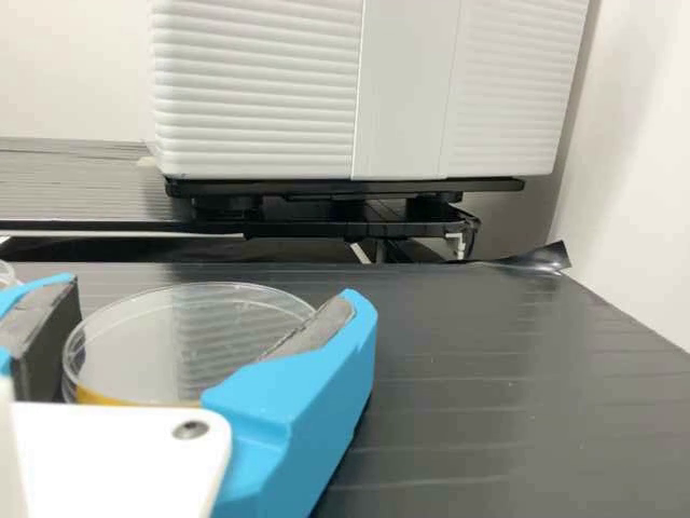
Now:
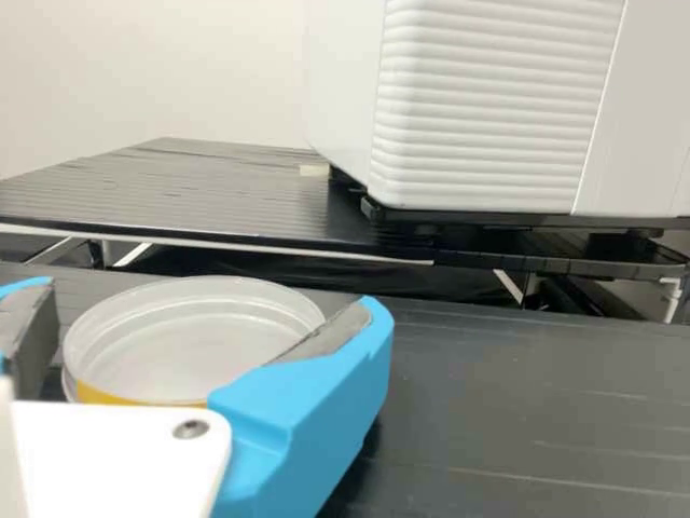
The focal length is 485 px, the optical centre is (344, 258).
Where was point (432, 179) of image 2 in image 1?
[209, 149]
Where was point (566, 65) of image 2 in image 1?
[321, 39]
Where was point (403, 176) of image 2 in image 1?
[178, 146]
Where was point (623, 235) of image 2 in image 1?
[426, 201]
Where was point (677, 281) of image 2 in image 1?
[459, 235]
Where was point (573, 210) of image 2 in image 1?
[352, 175]
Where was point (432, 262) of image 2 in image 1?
[243, 235]
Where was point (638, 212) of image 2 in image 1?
[410, 174]
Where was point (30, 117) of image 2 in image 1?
out of view
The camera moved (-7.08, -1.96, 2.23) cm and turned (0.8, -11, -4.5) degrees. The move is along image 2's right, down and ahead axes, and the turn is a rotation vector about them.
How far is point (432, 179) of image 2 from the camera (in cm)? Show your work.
Same point in image 1: (209, 149)
Lens distortion: small
Without the rotation = (209, 149) rotated by (-0.8, 11, 4.5) degrees = (314, 153)
Parallax in x = 314 - 432 = -118 px
Pixels from centre = 314 - 344 = -30 px
Depth = (focal length * move right - pixels from centre * move ahead) / parallax = (485 * (-7.08) - (-30) * 2.23) / (-118) = (-3433.8 - (-66.9)) / (-118) = -3366.9 / (-118) = 28.5 cm
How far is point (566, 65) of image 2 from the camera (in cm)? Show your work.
Same point in image 1: (321, 39)
Lens distortion: small
Without the rotation = (321, 39) rotated by (-0.8, 11, 4.5) degrees = (432, 47)
Parallax in x = 432 - 566 = -134 px
Pixels from centre = 432 - 344 = 88 px
Depth = (focal length * move right - pixels from centre * move ahead) / parallax = (485 * (-7.08) - 88 * 2.23) / (-134) = (-3433.8 - 196.24) / (-134) = -3630.04 / (-134) = 27.1 cm
